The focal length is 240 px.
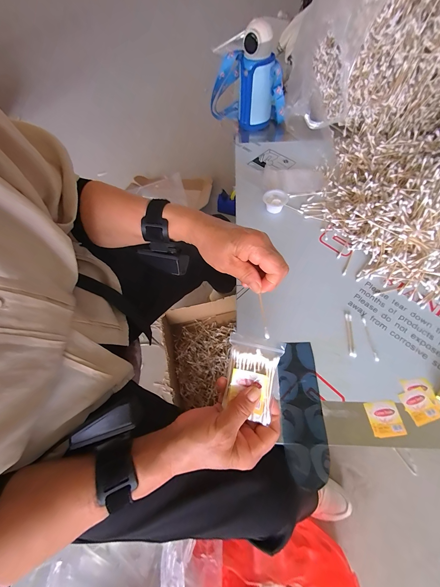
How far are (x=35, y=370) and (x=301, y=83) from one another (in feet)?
2.796

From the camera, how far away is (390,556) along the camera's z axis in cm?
57.7

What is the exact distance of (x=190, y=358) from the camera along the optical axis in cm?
78.7

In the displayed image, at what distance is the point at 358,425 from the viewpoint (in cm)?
34.0

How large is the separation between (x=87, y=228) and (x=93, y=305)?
10.4 cm

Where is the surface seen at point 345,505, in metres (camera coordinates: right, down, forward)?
(0.320, 0.537, 0.602)

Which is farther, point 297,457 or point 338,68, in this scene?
point 338,68

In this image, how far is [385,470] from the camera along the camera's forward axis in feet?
2.219

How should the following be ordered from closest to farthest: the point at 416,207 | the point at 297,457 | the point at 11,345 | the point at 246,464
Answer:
the point at 11,345 < the point at 246,464 < the point at 297,457 < the point at 416,207

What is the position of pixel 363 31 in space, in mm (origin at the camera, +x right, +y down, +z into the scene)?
(307, -560, 508)

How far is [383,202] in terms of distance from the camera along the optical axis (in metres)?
0.457

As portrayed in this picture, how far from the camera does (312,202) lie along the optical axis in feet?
1.784

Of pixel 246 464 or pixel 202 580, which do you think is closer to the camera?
pixel 246 464

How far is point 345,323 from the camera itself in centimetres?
41.2

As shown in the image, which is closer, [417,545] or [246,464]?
[246,464]

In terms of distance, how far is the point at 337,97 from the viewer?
590 mm

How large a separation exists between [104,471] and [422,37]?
94.9cm

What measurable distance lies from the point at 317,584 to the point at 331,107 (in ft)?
3.504

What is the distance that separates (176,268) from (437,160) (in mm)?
552

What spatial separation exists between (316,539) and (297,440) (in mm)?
416

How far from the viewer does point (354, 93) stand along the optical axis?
58.0cm

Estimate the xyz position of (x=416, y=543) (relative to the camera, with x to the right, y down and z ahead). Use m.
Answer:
(0.498, 0.634, 0.601)

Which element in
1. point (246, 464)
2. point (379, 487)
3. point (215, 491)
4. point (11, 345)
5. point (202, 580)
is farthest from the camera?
point (379, 487)
